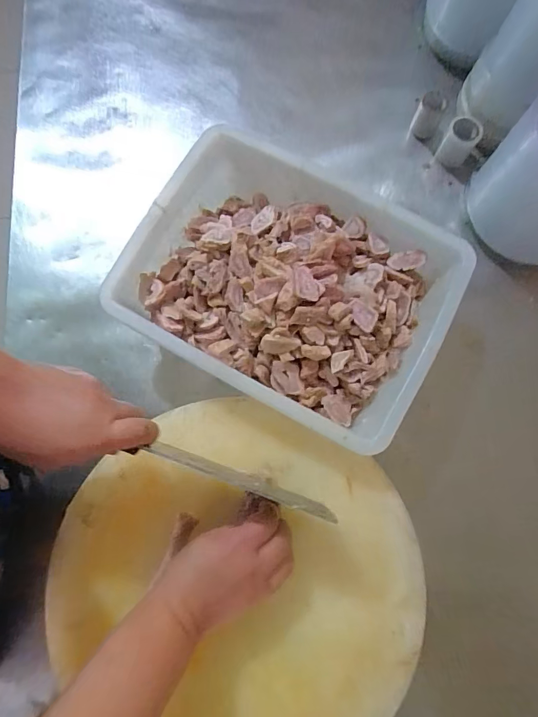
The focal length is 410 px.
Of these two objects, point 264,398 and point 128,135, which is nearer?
point 264,398

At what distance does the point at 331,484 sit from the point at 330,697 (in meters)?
0.216

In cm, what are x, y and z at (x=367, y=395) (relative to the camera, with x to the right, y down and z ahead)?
(12.1, 4.5, 50.4)

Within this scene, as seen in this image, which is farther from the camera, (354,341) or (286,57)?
(286,57)

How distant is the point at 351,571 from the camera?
1.487 feet

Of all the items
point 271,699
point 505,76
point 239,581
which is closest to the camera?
point 239,581

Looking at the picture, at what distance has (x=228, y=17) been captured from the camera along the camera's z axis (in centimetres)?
69.8

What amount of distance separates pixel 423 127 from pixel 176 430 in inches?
22.86

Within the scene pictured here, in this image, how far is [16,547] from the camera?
51.0 centimetres

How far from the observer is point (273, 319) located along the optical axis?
482 mm

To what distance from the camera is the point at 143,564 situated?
1.497 feet

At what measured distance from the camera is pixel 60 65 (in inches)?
25.33

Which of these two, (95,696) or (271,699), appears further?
(271,699)

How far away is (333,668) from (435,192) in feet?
2.097

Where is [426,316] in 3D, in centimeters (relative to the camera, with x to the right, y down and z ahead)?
(19.4, -5.2, 50.8)

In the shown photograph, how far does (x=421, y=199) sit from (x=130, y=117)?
18.33 inches

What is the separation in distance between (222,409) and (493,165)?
1.600 feet

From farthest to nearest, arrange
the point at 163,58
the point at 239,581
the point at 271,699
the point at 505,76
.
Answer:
1. the point at 163,58
2. the point at 505,76
3. the point at 271,699
4. the point at 239,581

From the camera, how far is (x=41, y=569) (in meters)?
0.513

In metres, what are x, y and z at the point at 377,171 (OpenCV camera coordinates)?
(0.174, -0.299, 0.657)

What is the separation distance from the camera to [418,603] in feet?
1.479

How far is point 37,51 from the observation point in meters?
0.637

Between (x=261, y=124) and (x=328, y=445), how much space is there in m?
0.495
